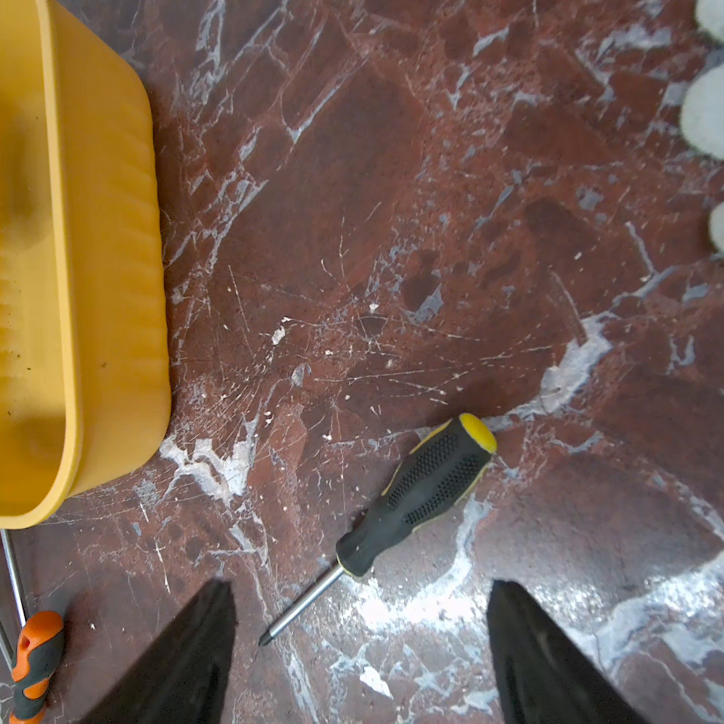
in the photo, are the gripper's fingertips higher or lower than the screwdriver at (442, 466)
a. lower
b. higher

a

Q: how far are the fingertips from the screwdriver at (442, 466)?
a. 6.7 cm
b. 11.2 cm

a

